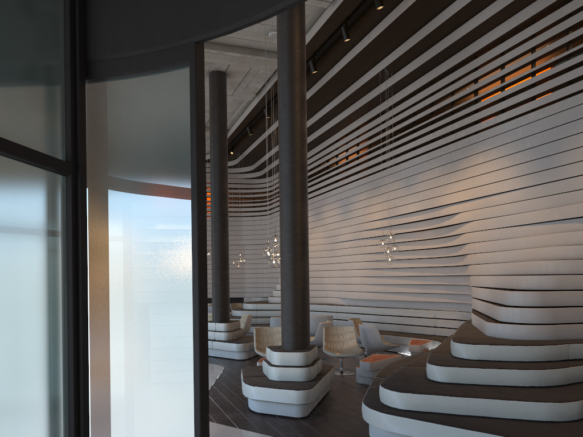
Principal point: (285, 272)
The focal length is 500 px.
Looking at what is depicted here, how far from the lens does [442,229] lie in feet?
30.6

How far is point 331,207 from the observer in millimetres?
13363

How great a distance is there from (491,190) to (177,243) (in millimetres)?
7162

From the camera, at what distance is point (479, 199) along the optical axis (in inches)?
321

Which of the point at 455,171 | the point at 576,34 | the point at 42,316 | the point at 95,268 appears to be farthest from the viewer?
the point at 455,171

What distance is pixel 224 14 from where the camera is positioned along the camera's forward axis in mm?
1639

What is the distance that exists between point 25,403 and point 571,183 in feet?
22.6

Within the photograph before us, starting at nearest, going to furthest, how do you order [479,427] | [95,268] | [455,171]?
[95,268]
[479,427]
[455,171]

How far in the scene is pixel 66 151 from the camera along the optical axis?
178 cm

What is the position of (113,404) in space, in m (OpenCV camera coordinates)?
(-0.64, 0.49, 1.86)

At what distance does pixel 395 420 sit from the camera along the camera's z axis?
4557mm

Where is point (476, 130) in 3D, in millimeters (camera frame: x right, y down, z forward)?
(3104, -2310, 8151)

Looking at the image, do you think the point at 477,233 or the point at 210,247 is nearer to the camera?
the point at 477,233

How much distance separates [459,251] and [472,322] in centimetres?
210

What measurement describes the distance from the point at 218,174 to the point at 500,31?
574 cm

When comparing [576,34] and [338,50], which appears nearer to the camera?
[576,34]

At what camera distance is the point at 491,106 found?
8.03m

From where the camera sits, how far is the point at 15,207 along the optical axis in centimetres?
152

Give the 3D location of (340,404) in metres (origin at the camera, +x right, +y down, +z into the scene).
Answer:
(0.70, 1.69, 6.42)

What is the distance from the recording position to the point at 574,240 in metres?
6.26

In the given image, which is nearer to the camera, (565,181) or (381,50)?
(565,181)

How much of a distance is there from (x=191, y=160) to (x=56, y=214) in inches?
19.6

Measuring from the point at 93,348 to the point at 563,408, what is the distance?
3.96m
